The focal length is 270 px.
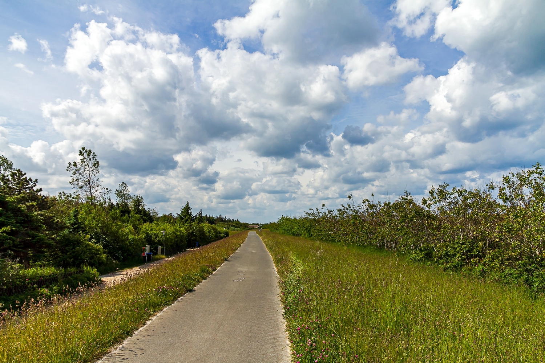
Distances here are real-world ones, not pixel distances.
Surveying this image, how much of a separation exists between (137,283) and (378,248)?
16013mm

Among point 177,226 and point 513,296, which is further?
point 177,226

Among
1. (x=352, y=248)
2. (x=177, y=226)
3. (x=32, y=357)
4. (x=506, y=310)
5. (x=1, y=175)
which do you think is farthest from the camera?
(x=177, y=226)

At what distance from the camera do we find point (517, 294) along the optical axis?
7012 millimetres

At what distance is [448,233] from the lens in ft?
38.2

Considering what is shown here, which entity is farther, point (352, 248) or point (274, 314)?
point (352, 248)

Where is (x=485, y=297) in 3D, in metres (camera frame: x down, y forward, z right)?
(2.83, 6.67, 5.19)

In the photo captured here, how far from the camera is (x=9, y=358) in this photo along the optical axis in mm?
3857

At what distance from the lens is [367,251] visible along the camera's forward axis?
725 inches

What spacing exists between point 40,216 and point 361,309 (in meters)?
14.4

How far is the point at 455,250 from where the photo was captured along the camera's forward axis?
36.2 ft

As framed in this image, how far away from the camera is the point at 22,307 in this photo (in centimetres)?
553

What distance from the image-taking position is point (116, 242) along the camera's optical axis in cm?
2047

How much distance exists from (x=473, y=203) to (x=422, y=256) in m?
3.50

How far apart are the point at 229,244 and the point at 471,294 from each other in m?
25.1

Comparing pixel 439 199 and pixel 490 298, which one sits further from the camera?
pixel 439 199

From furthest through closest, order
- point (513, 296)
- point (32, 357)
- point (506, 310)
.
point (513, 296) → point (506, 310) → point (32, 357)

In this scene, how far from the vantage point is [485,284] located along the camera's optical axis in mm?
8078

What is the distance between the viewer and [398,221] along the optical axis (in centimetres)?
1585

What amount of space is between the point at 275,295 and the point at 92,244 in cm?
1312

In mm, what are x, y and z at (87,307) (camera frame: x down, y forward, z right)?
(2773, 6016, -4077)

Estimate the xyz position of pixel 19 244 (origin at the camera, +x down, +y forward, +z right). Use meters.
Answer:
(2.58, 11.17, -10.37)

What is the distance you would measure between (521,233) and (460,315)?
5.57 meters
